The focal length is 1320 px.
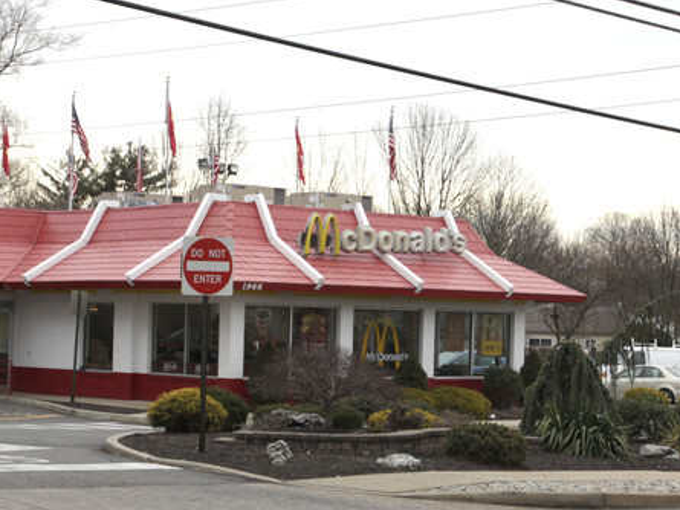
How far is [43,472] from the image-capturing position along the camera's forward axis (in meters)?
18.5

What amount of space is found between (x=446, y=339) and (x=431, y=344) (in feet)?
2.54

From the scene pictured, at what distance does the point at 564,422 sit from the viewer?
2314cm

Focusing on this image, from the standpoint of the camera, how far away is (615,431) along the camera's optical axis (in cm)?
2301

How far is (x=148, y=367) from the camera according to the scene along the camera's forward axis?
112ft

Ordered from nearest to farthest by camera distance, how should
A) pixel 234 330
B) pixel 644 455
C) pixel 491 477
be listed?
pixel 491 477 → pixel 644 455 → pixel 234 330

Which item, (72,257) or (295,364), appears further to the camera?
(72,257)

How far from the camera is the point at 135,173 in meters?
71.4

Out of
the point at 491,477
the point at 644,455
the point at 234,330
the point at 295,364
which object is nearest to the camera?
the point at 491,477

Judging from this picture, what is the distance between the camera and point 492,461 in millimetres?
20654

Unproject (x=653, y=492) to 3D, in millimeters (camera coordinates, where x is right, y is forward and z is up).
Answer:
(4373, 18573, -3322)

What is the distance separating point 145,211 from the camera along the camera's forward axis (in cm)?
3600

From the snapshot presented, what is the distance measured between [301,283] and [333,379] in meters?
7.33

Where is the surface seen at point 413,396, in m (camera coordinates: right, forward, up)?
(1.68, 30.45, -3.26)

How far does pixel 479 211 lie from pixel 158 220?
97.6 ft

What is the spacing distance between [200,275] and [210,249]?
1.36 feet

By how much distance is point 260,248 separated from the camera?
34332 millimetres

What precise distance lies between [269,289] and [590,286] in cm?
4725

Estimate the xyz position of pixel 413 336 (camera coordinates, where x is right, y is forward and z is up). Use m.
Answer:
(2.02, 36.52, -2.26)

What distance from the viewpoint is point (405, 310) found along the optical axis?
1428 inches

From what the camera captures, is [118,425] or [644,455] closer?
[644,455]

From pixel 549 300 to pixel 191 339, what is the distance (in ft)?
34.1

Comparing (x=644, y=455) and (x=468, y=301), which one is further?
(x=468, y=301)
